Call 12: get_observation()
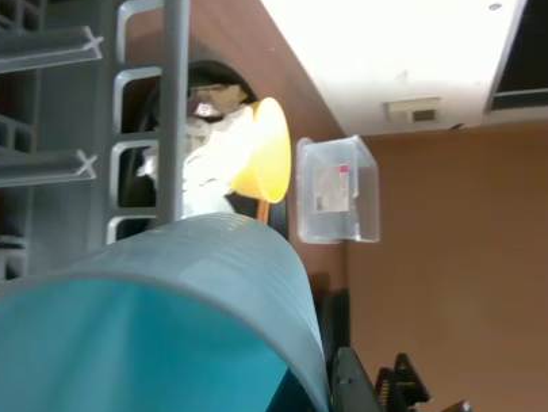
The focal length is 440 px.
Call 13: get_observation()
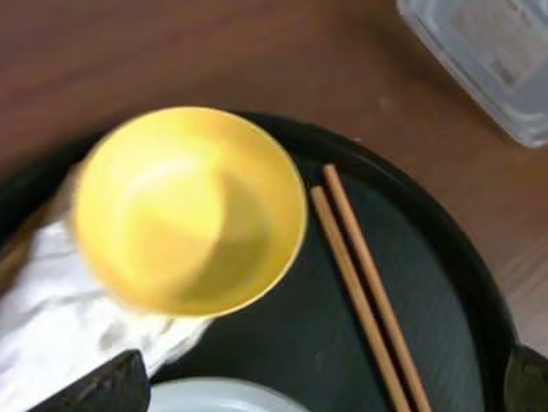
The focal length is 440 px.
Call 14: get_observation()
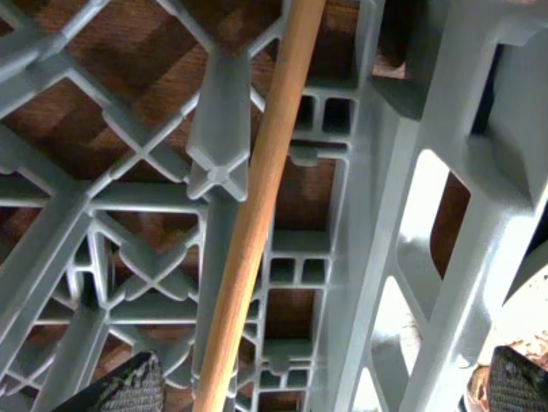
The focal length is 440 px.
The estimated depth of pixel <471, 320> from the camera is 8.9 cm.
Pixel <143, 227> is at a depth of 17.7 cm.
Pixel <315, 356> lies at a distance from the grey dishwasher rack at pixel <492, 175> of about 15.0 cm.
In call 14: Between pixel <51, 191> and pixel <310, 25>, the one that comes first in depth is pixel <310, 25>.
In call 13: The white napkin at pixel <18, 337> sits 21.2 cm from the camera.
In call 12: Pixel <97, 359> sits 11.2 cm from the camera.
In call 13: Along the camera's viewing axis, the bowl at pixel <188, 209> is 28.8 cm out.
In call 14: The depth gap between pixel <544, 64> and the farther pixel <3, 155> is 8.1 cm.
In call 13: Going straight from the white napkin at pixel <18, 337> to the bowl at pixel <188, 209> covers 11.4 cm.
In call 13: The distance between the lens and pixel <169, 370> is 25.7 cm.
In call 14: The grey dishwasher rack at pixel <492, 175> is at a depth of 8.1 cm.
